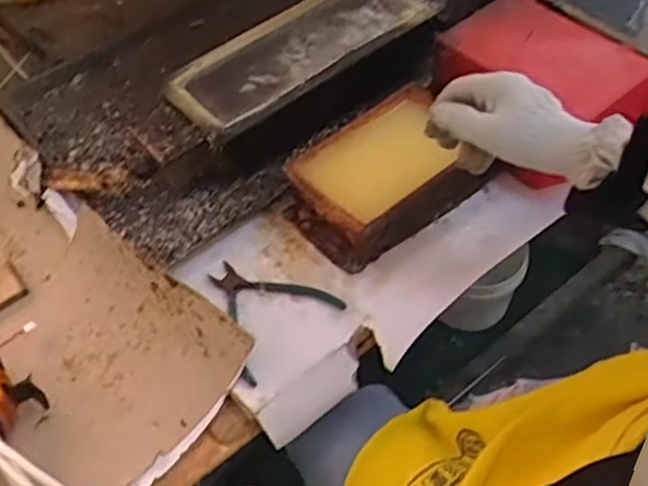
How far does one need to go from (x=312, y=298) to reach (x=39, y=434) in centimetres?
30.8

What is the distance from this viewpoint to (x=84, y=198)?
83.8cm

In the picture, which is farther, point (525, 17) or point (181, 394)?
point (525, 17)

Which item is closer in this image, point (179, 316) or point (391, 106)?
point (179, 316)

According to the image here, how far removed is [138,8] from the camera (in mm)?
1115

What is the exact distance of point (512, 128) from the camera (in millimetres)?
568

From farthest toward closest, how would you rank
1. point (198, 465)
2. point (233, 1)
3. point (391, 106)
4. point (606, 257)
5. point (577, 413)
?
point (606, 257) → point (233, 1) → point (391, 106) → point (198, 465) → point (577, 413)

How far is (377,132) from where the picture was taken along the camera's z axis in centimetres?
82.2

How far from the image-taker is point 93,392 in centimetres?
71.6

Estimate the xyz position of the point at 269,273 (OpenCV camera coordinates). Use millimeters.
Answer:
(-61, 34, 760)

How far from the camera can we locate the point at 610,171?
534mm

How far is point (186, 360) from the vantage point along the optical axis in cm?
70.8

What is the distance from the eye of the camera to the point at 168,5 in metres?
1.105

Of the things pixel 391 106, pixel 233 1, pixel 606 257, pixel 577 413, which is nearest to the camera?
pixel 577 413

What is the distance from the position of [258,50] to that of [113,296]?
1.166ft

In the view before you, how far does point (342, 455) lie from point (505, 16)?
54.7 cm

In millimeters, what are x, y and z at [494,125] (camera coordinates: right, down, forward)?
(143, -99, 575)

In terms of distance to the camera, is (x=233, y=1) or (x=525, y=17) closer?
(x=525, y=17)

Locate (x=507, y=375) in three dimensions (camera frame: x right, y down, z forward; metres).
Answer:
(0.424, 0.306, 1.578)

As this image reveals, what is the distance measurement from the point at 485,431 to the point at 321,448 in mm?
177

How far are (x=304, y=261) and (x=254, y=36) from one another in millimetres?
316

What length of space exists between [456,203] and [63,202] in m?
0.469

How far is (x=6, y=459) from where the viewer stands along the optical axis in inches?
24.11
